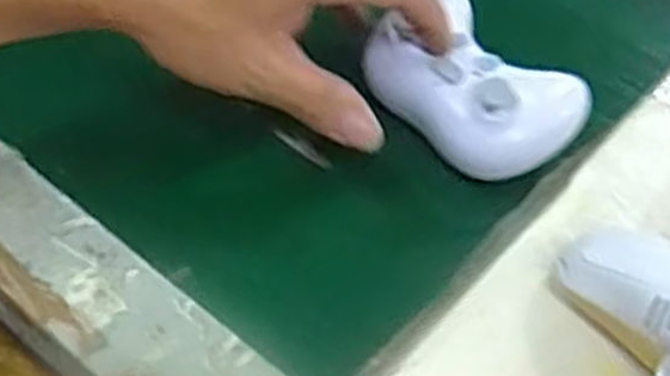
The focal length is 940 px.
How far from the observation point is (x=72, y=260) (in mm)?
413

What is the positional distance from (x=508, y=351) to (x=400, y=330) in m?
0.046

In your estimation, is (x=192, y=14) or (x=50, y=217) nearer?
(x=192, y=14)

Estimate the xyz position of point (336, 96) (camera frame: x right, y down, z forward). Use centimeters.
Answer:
(0.1, -4.1, 41.9)

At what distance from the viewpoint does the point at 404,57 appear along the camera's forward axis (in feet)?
1.502

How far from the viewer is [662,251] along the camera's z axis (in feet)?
1.261

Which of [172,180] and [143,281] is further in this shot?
[172,180]

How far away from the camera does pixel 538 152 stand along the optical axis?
1.462 feet

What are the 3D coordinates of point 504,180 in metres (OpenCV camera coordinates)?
(0.082, -0.003, 0.451)

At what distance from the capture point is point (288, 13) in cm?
40.1

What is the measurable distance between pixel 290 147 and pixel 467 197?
90 millimetres

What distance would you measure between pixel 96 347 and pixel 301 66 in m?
0.145

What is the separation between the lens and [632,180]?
45.3cm

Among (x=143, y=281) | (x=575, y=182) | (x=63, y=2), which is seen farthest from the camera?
(x=575, y=182)

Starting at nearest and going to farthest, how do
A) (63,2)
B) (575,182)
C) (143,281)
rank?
(63,2), (143,281), (575,182)

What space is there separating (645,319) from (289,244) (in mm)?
166

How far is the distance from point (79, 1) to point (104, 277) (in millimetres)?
116

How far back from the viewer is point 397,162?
46.4 centimetres

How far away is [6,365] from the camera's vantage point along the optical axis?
88.5 cm

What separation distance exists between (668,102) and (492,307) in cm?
16.1

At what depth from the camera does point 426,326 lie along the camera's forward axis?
1.306 feet

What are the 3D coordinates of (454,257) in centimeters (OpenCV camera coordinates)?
(5.5, 3.2, 43.3)
